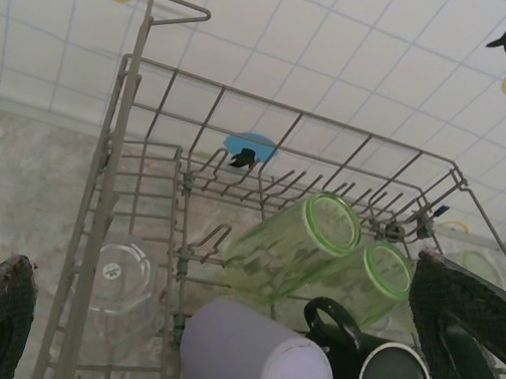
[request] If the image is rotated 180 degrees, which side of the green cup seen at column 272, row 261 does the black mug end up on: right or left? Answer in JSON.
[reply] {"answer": "left"}
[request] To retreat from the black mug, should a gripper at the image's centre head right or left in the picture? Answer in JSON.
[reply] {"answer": "left"}
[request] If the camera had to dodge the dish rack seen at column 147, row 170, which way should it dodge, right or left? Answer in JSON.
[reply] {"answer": "right"}
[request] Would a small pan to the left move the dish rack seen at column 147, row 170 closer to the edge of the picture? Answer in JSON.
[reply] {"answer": "no"}
